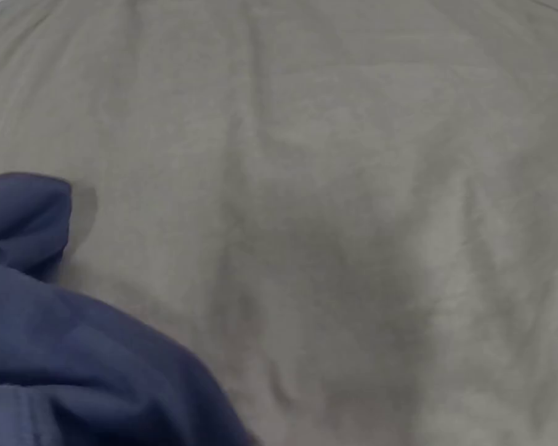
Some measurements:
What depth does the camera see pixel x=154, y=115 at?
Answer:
About 7.5 in.
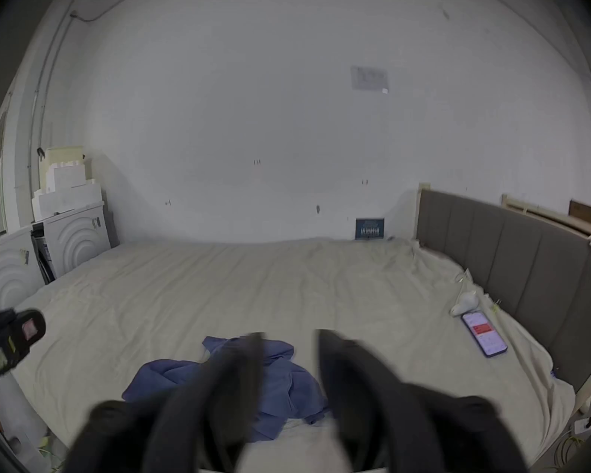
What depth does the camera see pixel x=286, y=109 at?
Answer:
About 41.6 in.
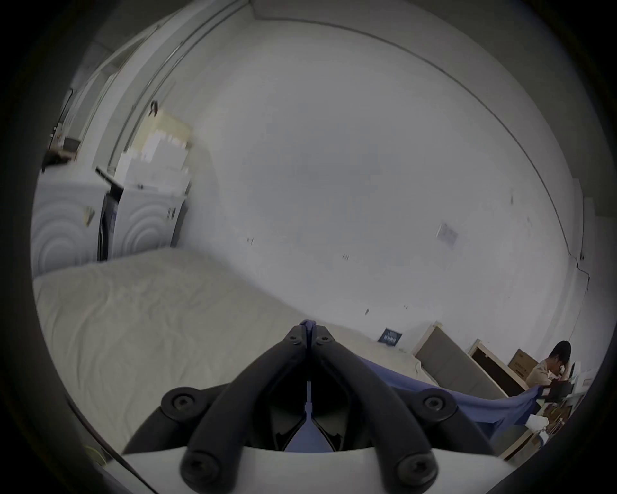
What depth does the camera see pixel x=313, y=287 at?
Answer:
About 48.9 in.
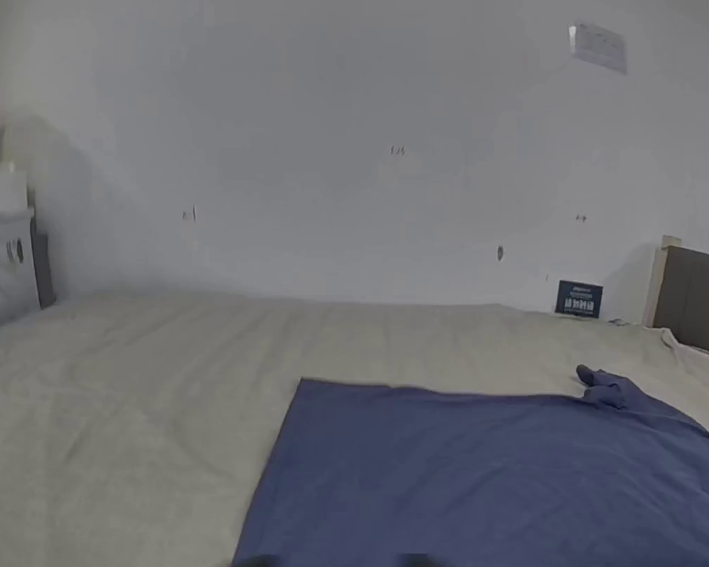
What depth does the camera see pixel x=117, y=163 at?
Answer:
About 46.7 in.
